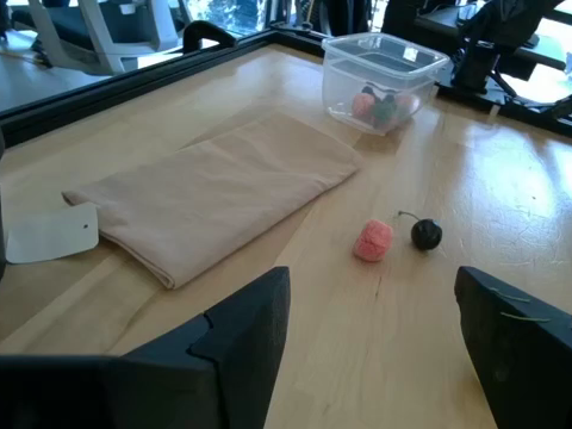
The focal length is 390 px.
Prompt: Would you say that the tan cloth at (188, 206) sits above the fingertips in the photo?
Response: Yes

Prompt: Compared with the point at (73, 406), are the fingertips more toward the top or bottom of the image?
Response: Top

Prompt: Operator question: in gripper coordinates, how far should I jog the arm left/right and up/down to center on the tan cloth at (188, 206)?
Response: Left by 11.4 cm; down by 3.2 cm

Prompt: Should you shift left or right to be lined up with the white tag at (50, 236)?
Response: Left

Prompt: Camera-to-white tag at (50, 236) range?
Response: 23.0 cm

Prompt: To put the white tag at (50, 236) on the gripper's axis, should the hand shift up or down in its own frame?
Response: Down

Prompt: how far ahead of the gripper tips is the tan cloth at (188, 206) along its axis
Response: 16.8 cm

